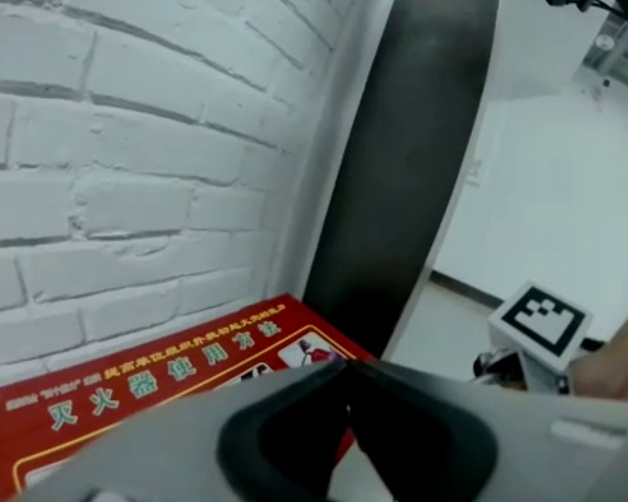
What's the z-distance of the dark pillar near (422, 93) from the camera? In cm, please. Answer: Somewhere near 31.7 centimetres.
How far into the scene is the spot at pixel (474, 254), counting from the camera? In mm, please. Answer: That's 863 millimetres.
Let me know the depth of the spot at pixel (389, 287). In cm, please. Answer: 38.1 centimetres, roughly.
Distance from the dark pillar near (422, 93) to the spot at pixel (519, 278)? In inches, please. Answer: approx 35.6 inches
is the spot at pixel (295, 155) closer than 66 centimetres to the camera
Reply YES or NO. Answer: YES.
